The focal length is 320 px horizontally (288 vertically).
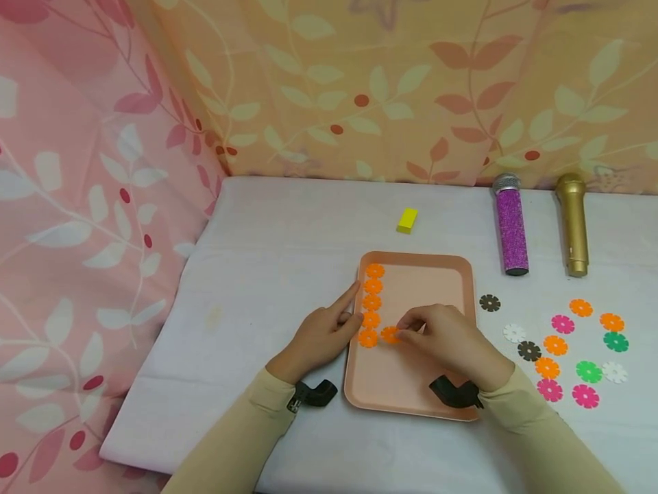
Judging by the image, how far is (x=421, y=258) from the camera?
1.816 ft

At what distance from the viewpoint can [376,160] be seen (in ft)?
2.130

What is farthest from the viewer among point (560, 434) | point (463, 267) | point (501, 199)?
point (501, 199)

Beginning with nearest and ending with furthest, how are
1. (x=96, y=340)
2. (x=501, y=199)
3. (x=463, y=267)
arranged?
(x=96, y=340) < (x=463, y=267) < (x=501, y=199)

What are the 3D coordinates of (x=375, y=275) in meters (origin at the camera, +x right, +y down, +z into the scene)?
(0.084, 0.057, 0.571)

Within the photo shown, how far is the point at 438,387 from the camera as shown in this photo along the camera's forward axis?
391 mm

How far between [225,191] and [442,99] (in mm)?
472

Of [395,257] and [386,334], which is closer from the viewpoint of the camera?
[386,334]

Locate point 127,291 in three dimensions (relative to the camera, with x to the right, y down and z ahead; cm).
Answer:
(-29.0, 7.2, 48.0)

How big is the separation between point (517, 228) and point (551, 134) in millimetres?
189

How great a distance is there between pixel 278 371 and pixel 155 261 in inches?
10.89

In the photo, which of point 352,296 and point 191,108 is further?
point 191,108

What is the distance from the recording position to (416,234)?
2.027 feet

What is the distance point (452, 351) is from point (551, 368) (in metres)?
0.212

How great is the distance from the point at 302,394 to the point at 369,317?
0.536 ft

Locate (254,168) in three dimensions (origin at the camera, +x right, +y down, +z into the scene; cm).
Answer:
(-16.4, -19.3, 72.5)

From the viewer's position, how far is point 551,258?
0.555 metres

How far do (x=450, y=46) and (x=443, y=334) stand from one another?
0.425m

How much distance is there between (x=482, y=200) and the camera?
64.8 cm

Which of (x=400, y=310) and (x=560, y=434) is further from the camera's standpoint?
(x=400, y=310)

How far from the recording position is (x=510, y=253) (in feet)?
1.751

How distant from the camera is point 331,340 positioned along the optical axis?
17.79 inches

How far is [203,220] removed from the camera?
0.652m
